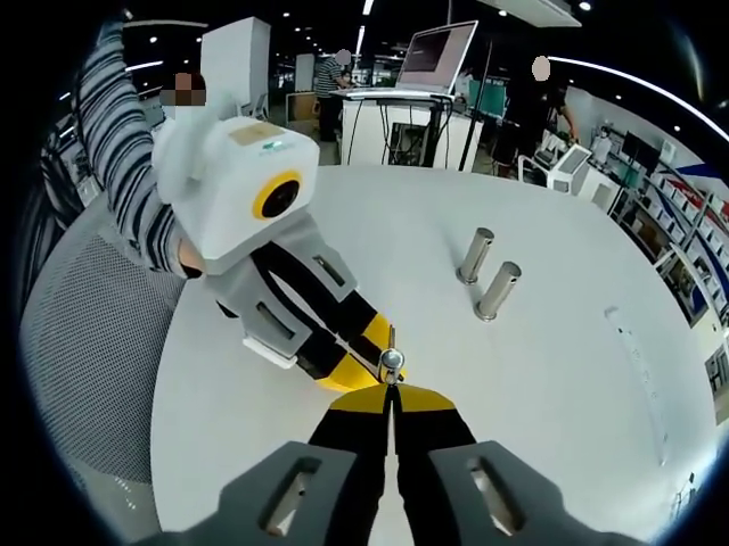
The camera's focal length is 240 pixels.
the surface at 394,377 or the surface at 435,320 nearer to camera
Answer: the surface at 394,377
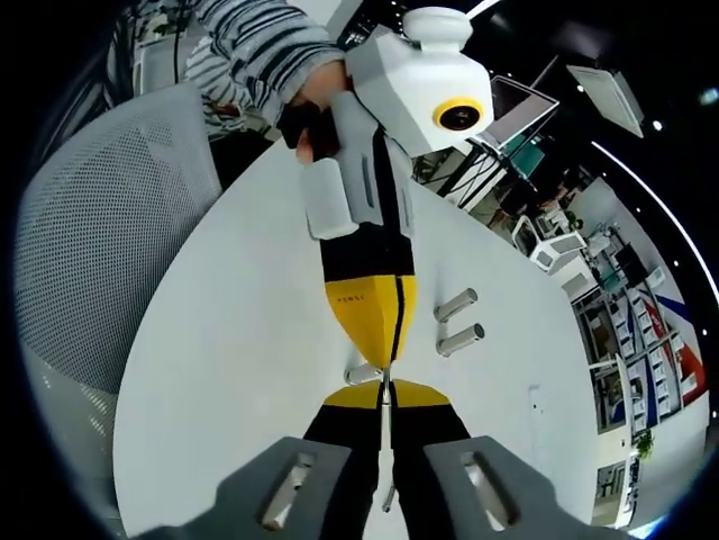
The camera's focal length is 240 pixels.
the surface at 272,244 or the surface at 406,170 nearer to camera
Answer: the surface at 406,170
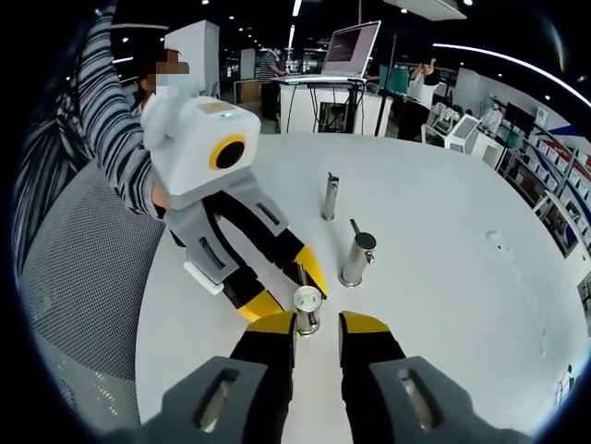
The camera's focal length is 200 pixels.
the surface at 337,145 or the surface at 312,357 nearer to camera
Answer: the surface at 312,357
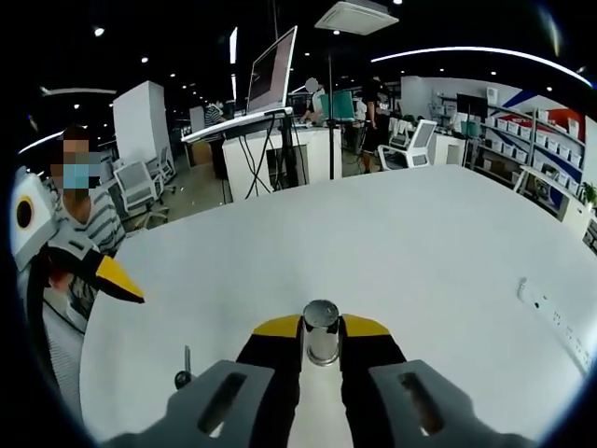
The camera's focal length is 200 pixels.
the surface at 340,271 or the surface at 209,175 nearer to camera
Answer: the surface at 340,271
